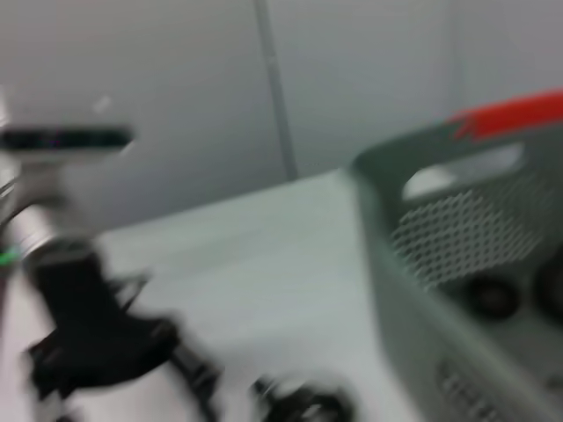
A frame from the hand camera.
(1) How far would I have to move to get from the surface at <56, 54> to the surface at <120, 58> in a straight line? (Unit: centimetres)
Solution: 8 centimeters
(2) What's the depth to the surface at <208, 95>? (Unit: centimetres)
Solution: 77 centimeters
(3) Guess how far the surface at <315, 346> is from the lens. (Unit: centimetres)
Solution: 49 centimeters
